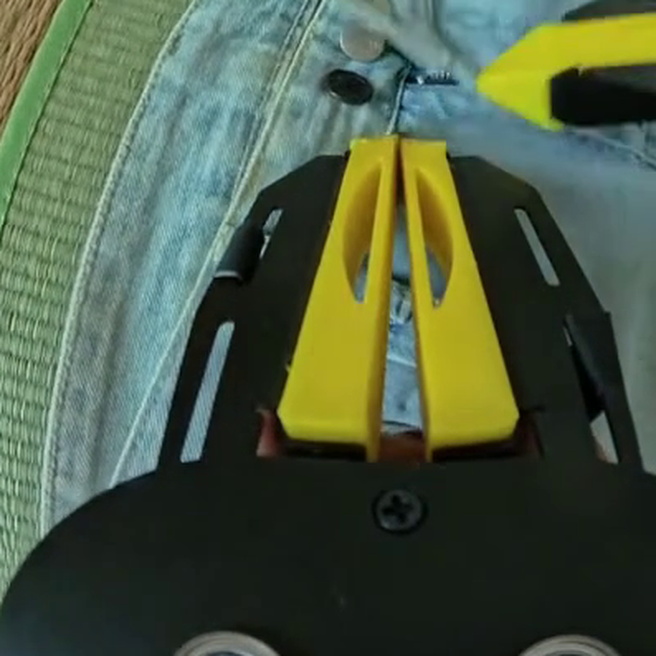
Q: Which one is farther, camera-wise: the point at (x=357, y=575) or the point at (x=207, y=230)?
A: The point at (x=207, y=230)
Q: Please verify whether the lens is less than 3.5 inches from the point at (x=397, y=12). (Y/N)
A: N
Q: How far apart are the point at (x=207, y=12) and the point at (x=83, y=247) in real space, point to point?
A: Approximately 5.2 inches
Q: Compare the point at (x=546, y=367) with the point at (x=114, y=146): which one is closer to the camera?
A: The point at (x=546, y=367)
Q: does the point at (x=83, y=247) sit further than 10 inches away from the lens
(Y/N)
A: N
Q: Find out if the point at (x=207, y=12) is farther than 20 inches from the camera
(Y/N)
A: N
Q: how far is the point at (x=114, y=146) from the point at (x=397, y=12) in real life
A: Approximately 6.3 inches
